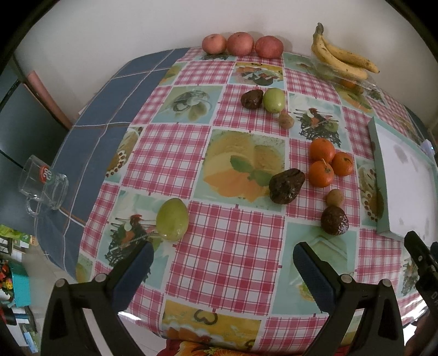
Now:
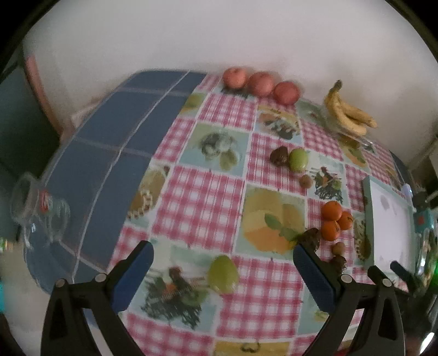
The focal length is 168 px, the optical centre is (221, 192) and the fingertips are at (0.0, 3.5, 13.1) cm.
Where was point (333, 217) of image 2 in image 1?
[321, 155]
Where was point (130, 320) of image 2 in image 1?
[96, 270]
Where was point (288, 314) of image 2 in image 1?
[258, 280]
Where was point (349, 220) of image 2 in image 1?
[347, 161]
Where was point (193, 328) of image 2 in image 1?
[144, 281]
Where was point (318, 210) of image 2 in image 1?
[305, 152]
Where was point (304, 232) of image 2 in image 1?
[279, 173]
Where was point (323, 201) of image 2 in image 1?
[311, 142]
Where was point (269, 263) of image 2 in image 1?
[233, 210]
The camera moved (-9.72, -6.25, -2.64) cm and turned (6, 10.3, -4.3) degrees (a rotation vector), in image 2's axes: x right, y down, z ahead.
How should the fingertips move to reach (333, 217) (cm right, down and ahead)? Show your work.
Same point in image 1: (321, 155)
Lens distortion: too large to triangulate
Estimated depth ≈ 25.1 cm
Right of the camera ≈ 19.9 cm
Down from the camera ≈ 4.4 cm
Offset = (right, down, depth) - fingertips = (19.9, 4.4, 25.1) - (0.0, 3.5, 13.1) = (19.9, 0.9, 12.0) cm
If I closed now, would that point be between the fingertips? no
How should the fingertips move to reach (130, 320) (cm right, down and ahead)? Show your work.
Same point in image 1: (96, 270)
Lens distortion: too large to triangulate
Estimated depth ≈ 16.0 cm
Right of the camera ≈ -13.0 cm
Down from the camera ≈ 18.2 cm
Offset = (right, down, depth) - fingertips = (-13.0, 18.2, 16.0) - (0.0, 3.5, 13.1) = (-13.0, 14.7, 2.9) cm
If I closed now, would that point be between the fingertips? no
